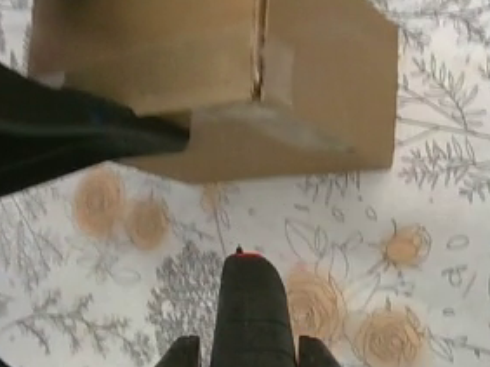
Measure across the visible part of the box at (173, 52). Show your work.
True span ≈ 14.8 cm
Endpoints: (28, 64), (397, 36)
Span in pixels = √((397 − 28)² + (64 − 36)²) = 370 px
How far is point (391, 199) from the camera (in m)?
0.284
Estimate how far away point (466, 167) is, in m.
0.268
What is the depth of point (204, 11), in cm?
21.5
